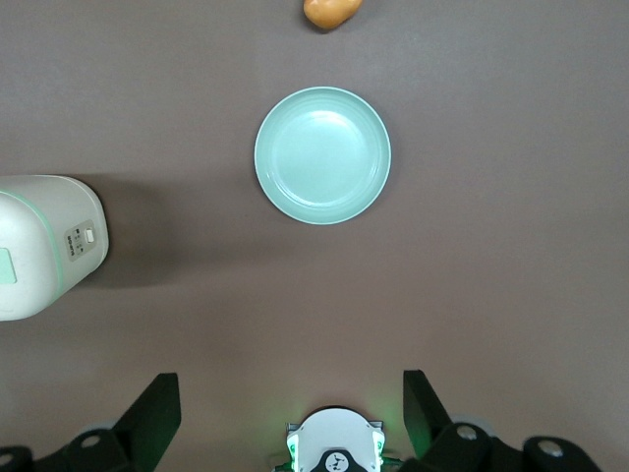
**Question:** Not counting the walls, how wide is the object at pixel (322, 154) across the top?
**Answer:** 7.2 inches

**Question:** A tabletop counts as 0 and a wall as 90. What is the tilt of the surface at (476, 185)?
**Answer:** 0 degrees

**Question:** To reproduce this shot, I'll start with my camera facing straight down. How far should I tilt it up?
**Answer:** 18 degrees

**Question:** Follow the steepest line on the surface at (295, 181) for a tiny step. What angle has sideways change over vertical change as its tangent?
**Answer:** 89 degrees

